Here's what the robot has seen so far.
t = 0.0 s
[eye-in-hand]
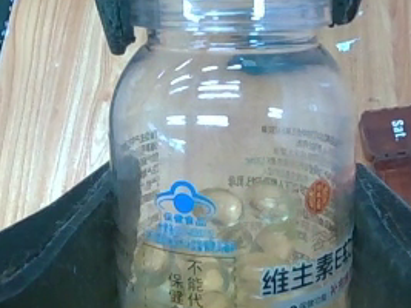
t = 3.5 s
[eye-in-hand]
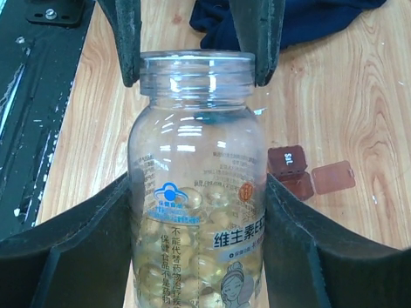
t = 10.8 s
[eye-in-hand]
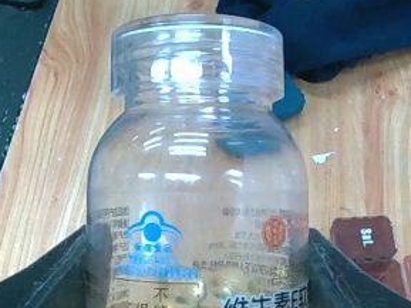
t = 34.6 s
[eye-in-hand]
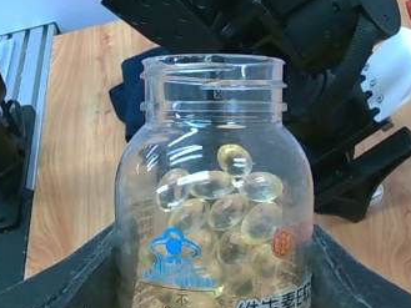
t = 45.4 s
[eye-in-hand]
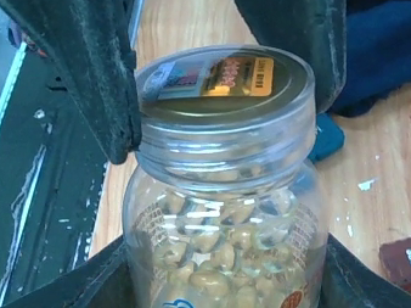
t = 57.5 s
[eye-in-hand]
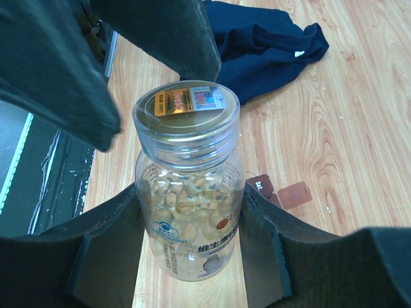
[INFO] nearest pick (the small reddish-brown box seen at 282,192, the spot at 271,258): The spot at 271,258.
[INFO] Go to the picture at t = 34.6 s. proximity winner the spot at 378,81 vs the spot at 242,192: The spot at 242,192.
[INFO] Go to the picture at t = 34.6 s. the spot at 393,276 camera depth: 40.2 centimetres.
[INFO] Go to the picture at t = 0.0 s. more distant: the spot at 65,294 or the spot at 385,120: The spot at 385,120.
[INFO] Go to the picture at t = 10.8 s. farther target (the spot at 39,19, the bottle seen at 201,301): The spot at 39,19.
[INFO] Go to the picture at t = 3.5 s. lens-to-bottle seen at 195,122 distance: 10.3 centimetres.
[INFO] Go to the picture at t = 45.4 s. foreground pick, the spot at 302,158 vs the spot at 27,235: The spot at 302,158.
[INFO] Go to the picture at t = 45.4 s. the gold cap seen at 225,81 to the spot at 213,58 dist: 1.1 centimetres.
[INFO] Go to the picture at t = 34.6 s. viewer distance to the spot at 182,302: 10.2 centimetres.
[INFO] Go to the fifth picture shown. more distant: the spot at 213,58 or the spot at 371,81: The spot at 371,81.
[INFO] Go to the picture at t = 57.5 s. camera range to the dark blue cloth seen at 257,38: 40.3 centimetres.
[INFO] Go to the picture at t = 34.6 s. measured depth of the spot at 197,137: 10.6 centimetres.
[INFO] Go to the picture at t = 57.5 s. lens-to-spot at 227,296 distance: 30.8 centimetres.
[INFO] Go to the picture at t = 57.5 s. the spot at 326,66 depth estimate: 47.0 centimetres.
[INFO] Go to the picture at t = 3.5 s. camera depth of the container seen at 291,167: 34.8 centimetres.
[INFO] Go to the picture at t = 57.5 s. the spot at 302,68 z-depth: 44.6 centimetres.
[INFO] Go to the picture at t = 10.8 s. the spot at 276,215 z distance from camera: 10.7 centimetres.
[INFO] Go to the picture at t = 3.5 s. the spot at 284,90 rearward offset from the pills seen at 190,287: 30.3 centimetres.
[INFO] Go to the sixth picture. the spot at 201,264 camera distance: 11.6 centimetres.
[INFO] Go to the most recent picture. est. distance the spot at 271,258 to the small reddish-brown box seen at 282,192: 28.2 centimetres.
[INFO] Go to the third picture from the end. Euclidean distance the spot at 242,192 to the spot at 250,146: 1.0 centimetres.
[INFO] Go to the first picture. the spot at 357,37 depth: 38.9 centimetres.
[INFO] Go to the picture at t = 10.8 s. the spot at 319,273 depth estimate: 11.1 centimetres.
